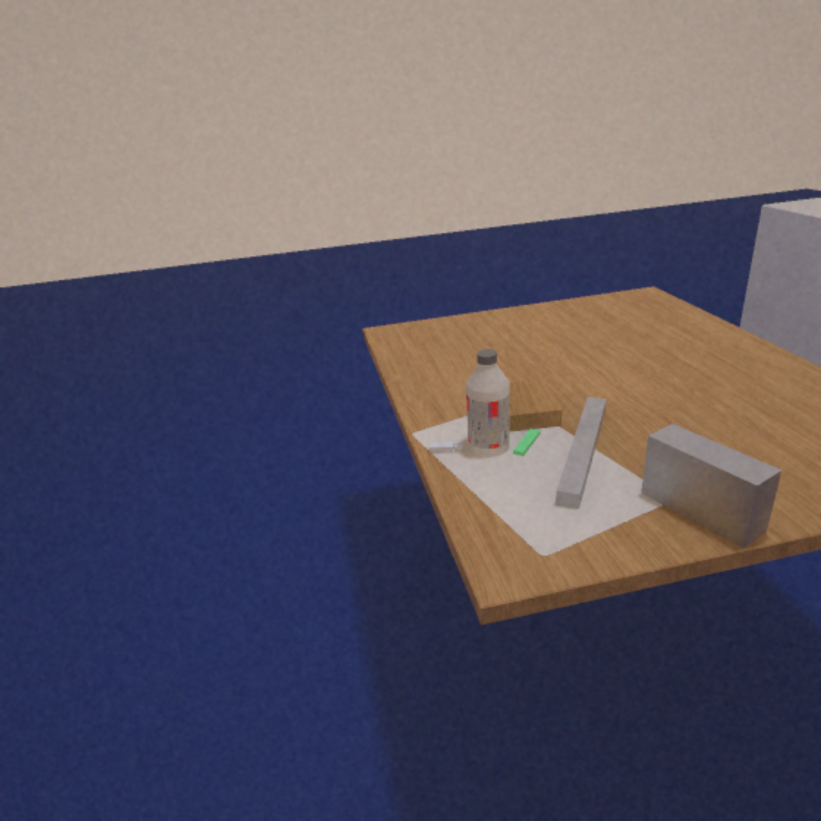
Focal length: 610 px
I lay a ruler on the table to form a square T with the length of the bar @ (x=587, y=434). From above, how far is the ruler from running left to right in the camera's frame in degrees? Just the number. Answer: 25
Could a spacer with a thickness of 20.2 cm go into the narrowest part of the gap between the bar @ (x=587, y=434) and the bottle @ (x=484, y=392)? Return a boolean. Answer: false
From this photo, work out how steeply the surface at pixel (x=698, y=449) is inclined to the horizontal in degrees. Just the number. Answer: 1
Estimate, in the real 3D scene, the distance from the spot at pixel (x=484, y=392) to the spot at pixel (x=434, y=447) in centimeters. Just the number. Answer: 13.1
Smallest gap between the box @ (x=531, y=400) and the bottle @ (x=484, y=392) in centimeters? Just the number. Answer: 2.1
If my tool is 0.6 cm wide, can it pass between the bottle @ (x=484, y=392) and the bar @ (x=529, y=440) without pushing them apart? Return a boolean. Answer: true
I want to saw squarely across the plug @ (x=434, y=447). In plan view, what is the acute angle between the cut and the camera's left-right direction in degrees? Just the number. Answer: 84
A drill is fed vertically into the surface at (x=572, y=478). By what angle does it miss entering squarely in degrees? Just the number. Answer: 0
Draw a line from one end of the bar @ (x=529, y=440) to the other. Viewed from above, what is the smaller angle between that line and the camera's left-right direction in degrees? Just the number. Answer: 59
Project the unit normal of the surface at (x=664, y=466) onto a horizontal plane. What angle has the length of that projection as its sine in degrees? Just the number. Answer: 90
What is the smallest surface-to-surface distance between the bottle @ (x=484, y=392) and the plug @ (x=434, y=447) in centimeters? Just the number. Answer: 0.9
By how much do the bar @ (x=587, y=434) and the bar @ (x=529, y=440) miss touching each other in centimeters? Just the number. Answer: 5.9
